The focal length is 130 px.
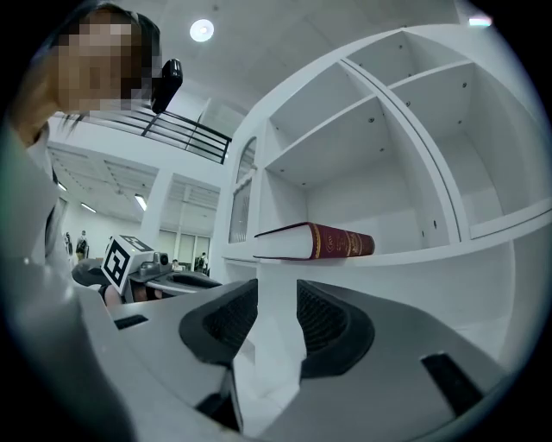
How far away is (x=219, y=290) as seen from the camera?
0.081m

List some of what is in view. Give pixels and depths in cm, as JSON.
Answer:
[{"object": "book", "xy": [315, 242], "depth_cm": 14.4}]

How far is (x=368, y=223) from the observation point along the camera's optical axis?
35.9 centimetres

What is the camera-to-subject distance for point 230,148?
7.402 feet

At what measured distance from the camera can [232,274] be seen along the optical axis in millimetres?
544

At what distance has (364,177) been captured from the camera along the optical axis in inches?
15.39

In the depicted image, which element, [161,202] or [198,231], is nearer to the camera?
[161,202]

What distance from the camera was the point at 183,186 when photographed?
211.4 centimetres

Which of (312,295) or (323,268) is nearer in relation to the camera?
(312,295)

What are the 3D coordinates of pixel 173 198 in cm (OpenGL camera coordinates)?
(-231.2, 43.4, -248.0)

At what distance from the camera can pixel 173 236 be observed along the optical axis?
14.228ft

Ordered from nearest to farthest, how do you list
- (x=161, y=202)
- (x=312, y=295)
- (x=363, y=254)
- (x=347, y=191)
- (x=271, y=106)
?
1. (x=312, y=295)
2. (x=363, y=254)
3. (x=347, y=191)
4. (x=271, y=106)
5. (x=161, y=202)

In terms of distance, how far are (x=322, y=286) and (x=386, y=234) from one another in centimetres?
35.8

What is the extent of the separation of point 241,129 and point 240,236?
7.729 ft

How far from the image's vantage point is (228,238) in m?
0.543

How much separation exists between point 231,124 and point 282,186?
383.5 cm

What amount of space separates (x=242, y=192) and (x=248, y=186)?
55mm

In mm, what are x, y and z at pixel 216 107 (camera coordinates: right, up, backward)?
(-1513, 2822, -2552)
